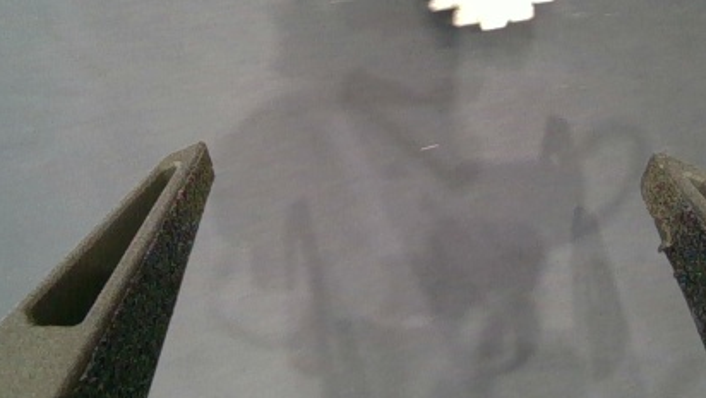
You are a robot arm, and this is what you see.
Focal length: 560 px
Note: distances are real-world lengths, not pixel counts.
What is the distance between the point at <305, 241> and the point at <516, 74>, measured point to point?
About 9.6 centimetres.
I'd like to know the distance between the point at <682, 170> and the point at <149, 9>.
About 16.1 centimetres.
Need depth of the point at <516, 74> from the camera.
About 18.6 centimetres.
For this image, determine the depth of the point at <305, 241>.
About 20.9 centimetres.
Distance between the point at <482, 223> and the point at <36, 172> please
About 16.1 centimetres.
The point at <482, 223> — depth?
About 20.6 centimetres.
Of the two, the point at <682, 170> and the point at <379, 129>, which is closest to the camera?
The point at <682, 170>.
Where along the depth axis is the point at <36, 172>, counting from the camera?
About 20.1 centimetres.
